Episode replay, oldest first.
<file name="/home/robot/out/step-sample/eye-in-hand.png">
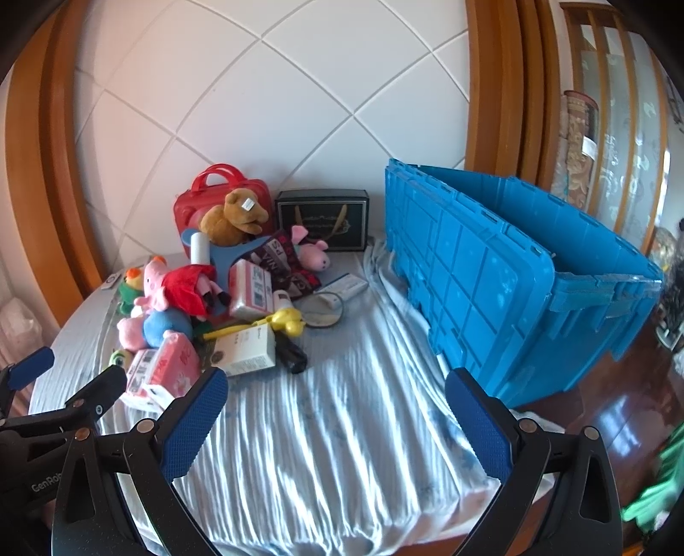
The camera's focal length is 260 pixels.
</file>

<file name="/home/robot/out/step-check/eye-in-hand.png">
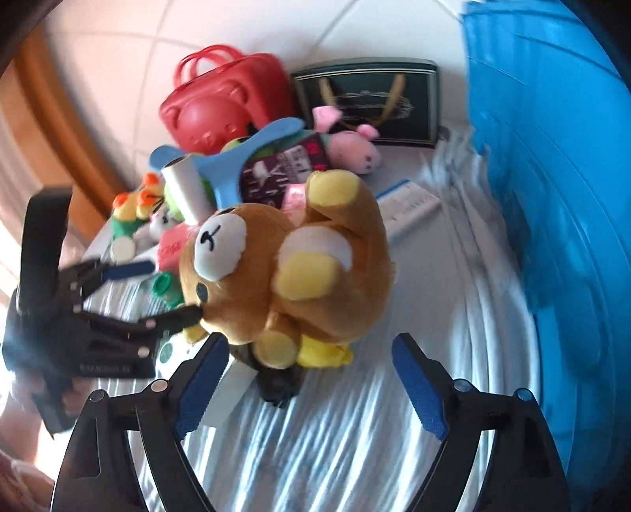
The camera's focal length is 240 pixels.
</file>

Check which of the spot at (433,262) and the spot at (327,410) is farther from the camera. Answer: the spot at (433,262)
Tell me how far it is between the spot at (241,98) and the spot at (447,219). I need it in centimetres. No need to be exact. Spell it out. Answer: forty centimetres
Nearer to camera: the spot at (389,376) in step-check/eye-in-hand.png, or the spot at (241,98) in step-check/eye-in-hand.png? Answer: the spot at (389,376) in step-check/eye-in-hand.png
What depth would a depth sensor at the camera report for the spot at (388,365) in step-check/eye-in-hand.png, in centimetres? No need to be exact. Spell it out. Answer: eighteen centimetres
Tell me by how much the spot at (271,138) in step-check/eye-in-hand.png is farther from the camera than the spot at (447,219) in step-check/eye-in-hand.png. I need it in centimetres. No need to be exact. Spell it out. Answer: six centimetres
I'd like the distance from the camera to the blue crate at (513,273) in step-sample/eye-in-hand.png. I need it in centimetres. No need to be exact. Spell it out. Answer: eighteen centimetres
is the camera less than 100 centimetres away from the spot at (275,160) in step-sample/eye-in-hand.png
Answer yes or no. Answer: yes
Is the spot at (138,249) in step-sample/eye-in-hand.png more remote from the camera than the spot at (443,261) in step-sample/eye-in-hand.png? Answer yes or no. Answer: yes
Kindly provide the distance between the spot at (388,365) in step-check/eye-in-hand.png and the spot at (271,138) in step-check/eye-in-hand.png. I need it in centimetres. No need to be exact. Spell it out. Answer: thirty-two centimetres
